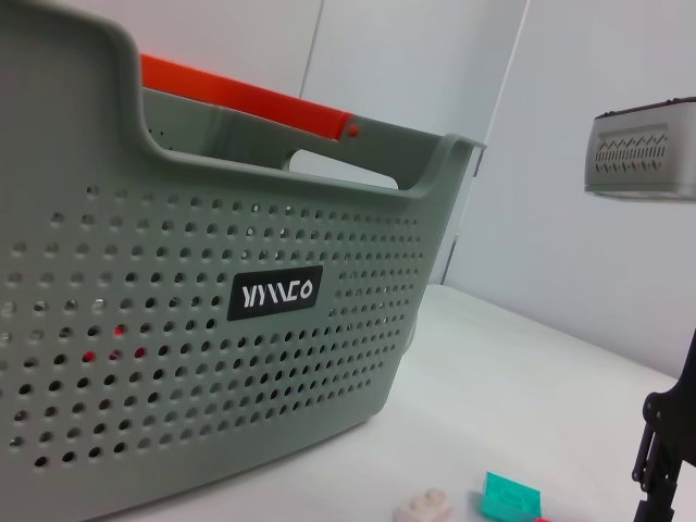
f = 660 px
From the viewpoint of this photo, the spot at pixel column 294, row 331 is 321 millimetres away.
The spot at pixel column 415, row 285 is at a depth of 408 millimetres.
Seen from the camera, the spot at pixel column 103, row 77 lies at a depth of 206 millimetres.
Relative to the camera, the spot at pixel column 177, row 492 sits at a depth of 300 millimetres.
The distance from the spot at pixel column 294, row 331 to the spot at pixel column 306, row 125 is 247 millimetres.
